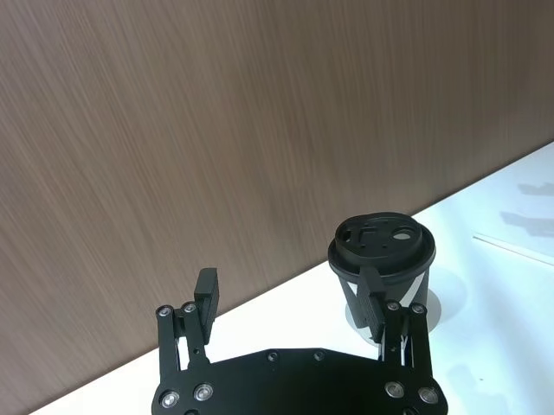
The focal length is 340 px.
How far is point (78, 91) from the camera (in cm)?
29.3
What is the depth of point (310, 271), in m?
0.447
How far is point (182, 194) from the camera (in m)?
0.358
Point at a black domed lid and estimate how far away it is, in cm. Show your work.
Position in the image: (387, 241)
Opposite edges: (329, 248), (434, 246)
Size in the image = √((434 − 329)² + (248 − 246)²) = 105 px
Actual size ≈ 8.5 cm
Depth = focal length × actual size / size in the image = 340 × 8.5 / 105 = 27.5 cm
